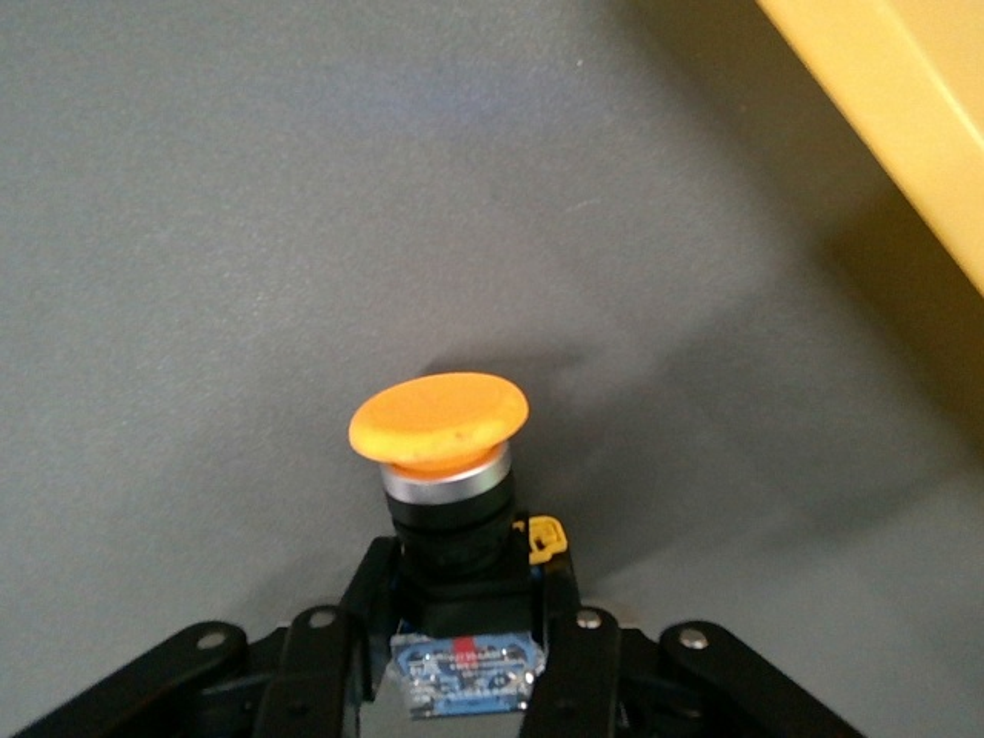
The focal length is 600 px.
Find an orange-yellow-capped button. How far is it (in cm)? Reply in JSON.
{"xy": [438, 423], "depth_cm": 12.5}
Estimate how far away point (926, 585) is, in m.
0.163
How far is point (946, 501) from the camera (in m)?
0.155
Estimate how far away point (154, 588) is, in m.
0.175
